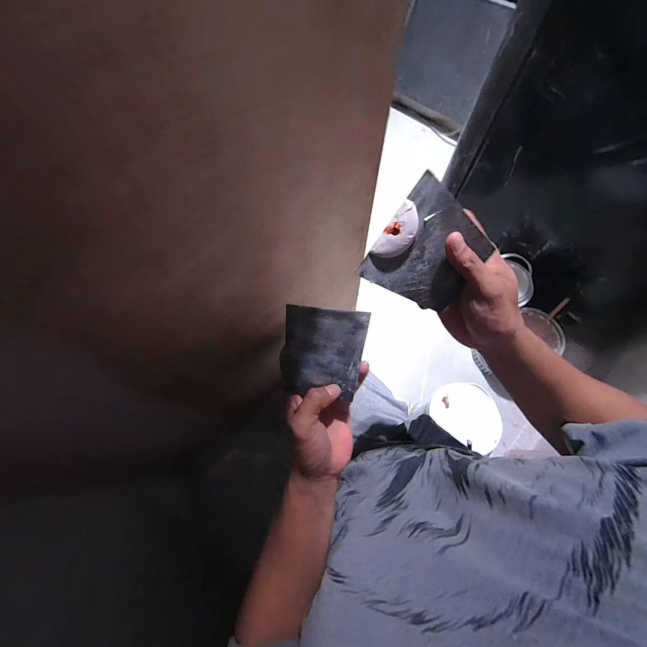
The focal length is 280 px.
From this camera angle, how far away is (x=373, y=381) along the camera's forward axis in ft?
1.891

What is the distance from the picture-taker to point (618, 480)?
0.675 feet

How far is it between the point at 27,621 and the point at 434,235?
0.618 m

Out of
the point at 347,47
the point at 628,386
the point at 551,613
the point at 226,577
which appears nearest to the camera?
the point at 551,613

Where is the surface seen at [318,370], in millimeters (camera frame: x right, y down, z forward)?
(-5, 52, 307)

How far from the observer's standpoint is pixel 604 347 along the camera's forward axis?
30.77 inches

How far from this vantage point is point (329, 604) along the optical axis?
26.8cm

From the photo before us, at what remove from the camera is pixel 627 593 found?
15.1 centimetres

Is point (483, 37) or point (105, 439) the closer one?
point (105, 439)

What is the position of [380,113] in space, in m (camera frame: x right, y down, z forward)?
(0.081, -0.299, 0.392)

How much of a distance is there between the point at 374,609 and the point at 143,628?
481 mm

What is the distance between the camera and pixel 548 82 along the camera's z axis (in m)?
0.530

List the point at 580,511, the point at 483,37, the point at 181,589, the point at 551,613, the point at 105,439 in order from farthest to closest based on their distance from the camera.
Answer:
the point at 483,37 → the point at 181,589 → the point at 105,439 → the point at 580,511 → the point at 551,613

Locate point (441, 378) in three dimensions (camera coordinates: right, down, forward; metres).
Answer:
(0.372, 0.174, 0.870)

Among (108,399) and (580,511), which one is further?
(108,399)

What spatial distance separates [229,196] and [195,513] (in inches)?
25.30

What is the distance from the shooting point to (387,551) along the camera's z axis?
0.907 ft

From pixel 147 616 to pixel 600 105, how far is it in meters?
1.218

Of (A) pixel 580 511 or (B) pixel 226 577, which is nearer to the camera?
(A) pixel 580 511

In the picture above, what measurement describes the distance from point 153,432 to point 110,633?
284 millimetres

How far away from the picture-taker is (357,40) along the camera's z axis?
29.0 centimetres

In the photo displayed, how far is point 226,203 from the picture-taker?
31.4cm

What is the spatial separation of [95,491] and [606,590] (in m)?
0.593
